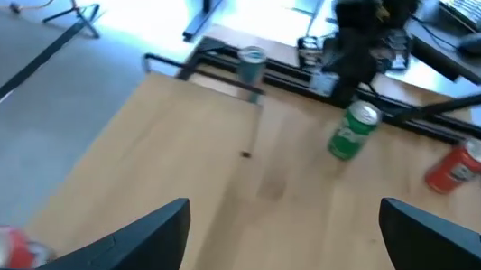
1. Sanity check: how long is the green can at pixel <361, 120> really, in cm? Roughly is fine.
13cm
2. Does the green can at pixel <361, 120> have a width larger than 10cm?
no
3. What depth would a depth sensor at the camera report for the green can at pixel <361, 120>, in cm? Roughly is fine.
53cm
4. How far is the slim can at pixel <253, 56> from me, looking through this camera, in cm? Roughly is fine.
57cm
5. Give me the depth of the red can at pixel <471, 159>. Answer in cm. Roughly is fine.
52cm
